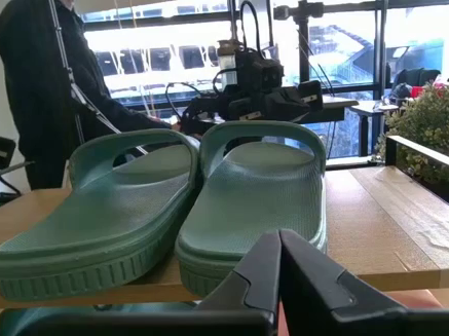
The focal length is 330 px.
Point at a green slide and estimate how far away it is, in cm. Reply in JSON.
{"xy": [98, 243], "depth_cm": 19.4}
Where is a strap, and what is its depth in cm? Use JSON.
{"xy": [224, 133], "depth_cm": 28.5}
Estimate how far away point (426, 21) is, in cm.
352.7
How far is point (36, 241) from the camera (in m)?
0.203
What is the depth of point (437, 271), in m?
0.180
